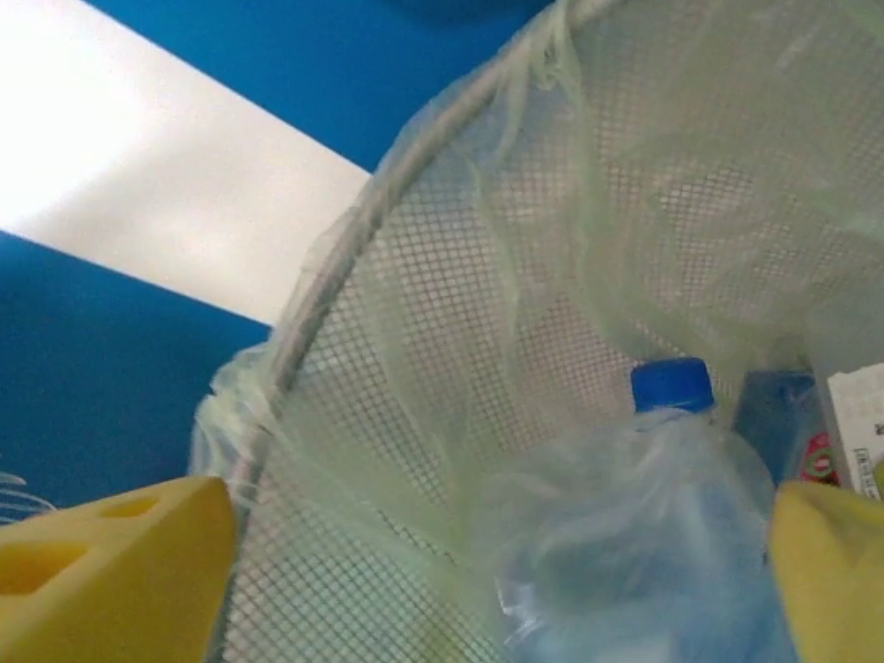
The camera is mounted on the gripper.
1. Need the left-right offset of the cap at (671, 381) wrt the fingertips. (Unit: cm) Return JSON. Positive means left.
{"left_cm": -6.6}
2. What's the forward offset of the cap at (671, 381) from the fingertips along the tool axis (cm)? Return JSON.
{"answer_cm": 13.6}
